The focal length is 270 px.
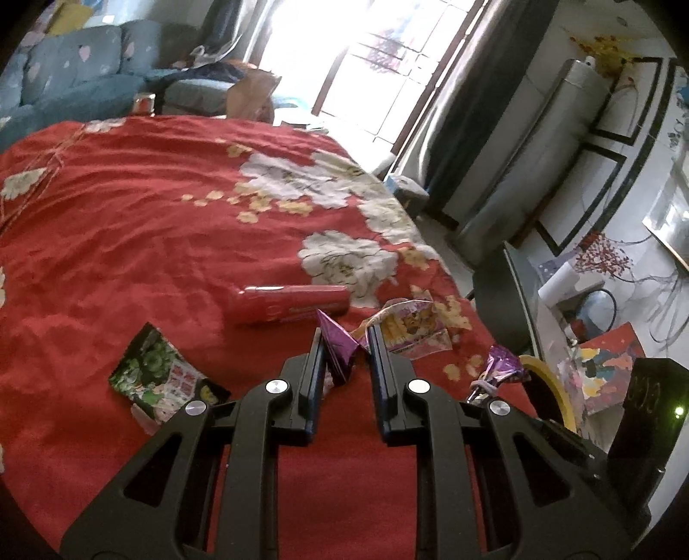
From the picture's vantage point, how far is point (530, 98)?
1.21 m

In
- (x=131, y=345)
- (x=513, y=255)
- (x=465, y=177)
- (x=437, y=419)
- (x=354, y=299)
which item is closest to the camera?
(x=437, y=419)

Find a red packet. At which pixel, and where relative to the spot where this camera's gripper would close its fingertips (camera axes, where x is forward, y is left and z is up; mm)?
(293, 304), offset (54, 36, 14)

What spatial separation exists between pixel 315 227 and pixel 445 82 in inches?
78.15

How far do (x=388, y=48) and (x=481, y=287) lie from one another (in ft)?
6.46

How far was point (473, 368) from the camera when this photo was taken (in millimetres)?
240

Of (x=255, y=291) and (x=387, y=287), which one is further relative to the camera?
(x=387, y=287)

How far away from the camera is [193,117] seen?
1.361ft

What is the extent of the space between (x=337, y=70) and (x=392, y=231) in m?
2.14

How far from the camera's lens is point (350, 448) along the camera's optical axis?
14.6cm

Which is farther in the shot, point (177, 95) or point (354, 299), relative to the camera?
point (177, 95)

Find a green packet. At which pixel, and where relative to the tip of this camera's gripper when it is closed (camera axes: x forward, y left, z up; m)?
(164,375), offset (-0.012, 0.104, -0.023)

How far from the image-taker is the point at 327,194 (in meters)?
0.36

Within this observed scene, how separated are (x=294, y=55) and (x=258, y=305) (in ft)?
8.38

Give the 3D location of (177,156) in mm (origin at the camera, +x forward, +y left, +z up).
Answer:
(294, 237, 167)

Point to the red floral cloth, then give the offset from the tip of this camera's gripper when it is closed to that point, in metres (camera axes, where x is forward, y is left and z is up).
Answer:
[151,216], offset (0.069, 0.184, 0.091)

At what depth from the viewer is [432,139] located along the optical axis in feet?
5.14

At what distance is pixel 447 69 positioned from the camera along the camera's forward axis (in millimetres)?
1468

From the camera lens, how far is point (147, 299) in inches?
6.06

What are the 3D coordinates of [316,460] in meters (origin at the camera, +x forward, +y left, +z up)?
(0.133, 0.017, -0.114)
